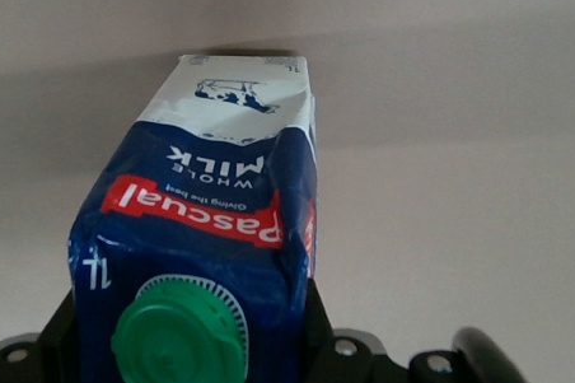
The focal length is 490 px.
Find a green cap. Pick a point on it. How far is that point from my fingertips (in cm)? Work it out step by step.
Where the fingertips would meet: at (194, 298), depth ~ 16.4 cm
Green cap: at (177, 345), depth ~ 11.2 cm
Forward = object depth - fingertip depth = 11.2 - 16.4 = -5.2 cm
Right of the fingertips ~ -0.1 cm
Down from the fingertips ~ -0.8 cm
Straight-line distance = sqrt(forward**2 + right**2 + down**2) = sqrt((-5.2)**2 + (-0.1)**2 + (-0.8)**2) = 5.3 cm
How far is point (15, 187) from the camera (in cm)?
37.5
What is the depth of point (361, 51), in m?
0.308
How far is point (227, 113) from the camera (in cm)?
20.6
